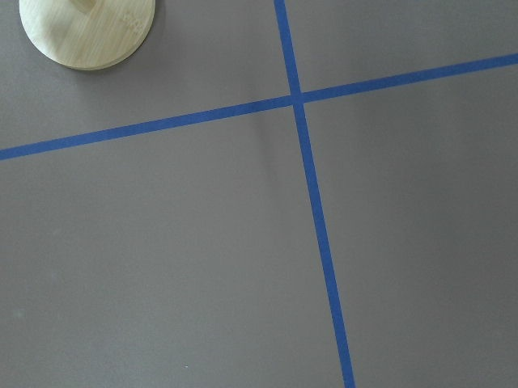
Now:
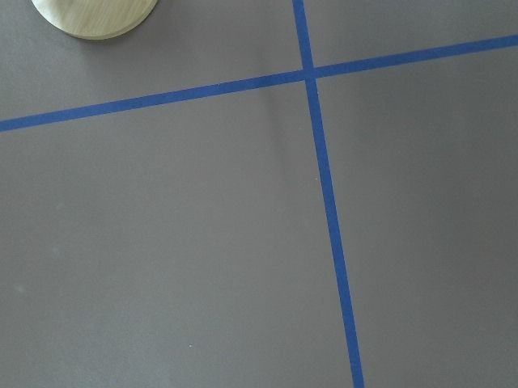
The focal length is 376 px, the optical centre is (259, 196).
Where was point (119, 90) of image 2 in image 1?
[113, 118]
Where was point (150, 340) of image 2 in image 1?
[148, 362]
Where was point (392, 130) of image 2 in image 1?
[379, 151]
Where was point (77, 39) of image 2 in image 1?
[71, 70]
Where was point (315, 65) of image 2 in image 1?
[302, 91]
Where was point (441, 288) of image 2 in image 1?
[431, 305]
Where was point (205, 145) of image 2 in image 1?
[198, 170]
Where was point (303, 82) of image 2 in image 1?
[291, 107]
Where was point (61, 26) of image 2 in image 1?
[55, 58]
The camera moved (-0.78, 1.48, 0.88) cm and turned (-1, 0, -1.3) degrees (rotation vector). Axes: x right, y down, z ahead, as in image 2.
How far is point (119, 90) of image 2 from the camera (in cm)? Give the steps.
Same point in image 1: (113, 118)
Lens distortion: small
Corrected for the turn = (113, 118) rotated by (1, 0, 1.3) degrees = (114, 108)
Shift in y = 108 - 90 = 18 px
Pixels from centre = 108 - 196 = -88 px
Depth = (focal length * move down - pixels from centre * move ahead) / shift = (376 * 1.48 - (-88) * 0.88) / 18 = (556.48 - (-77.44)) / 18 = 633.92 / 18 = 35.2 cm
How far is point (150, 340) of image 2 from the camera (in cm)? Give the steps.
Same point in image 1: (148, 362)
Lens distortion: small
Corrected for the turn = (148, 362) rotated by (1, 0, 1.3) degrees = (145, 352)
Shift in y = 352 - 340 = 12 px
Pixels from centre = 352 - 196 = 156 px
Depth = (focal length * move down - pixels from centre * move ahead) / shift = (376 * 1.48 - 156 * 0.88) / 12 = (556.48 - 137.28) / 12 = 419.2 / 12 = 34.9 cm
